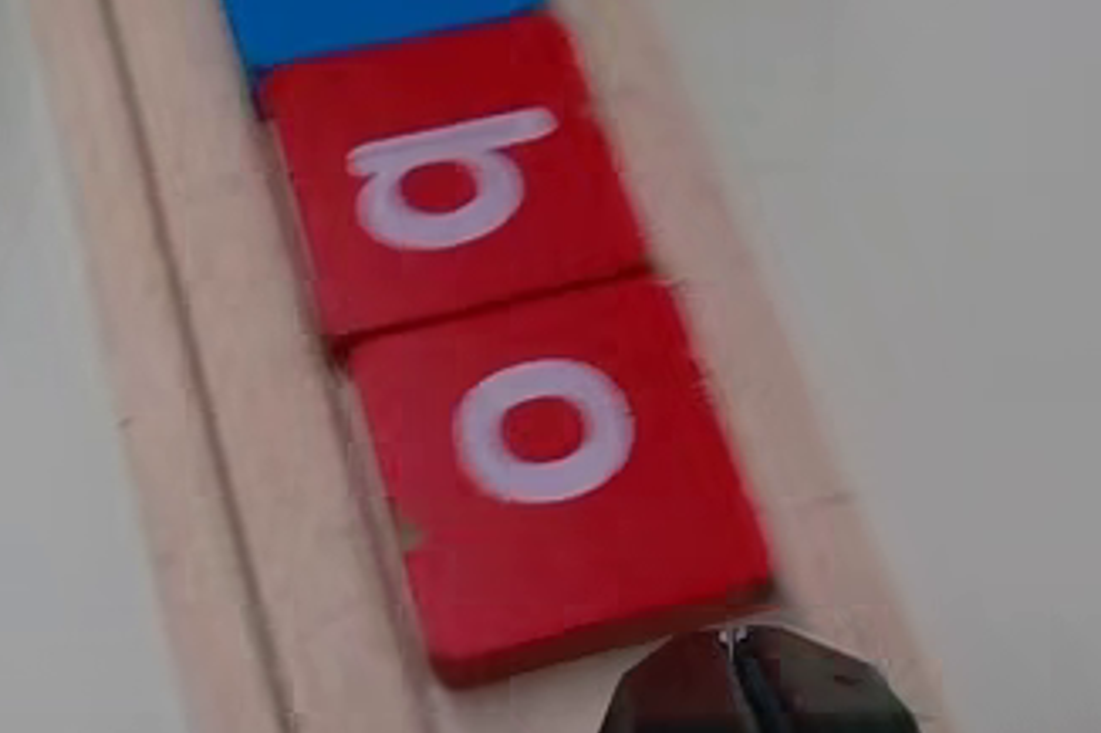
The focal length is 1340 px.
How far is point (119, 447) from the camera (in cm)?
12.0
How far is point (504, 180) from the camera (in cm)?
12.4
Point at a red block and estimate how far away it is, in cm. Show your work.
Pixel: (555, 457)
Endpoints: (515, 310), (611, 648)
Size in the image = sqrt((611 - 515)^2 + (648 - 310)^2) = 351 px
Actual size: about 3.2 cm
Distance = focal length * actual size / size in the image = 1340 * 3.2 / 351 = 12.2 cm
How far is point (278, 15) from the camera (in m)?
0.129
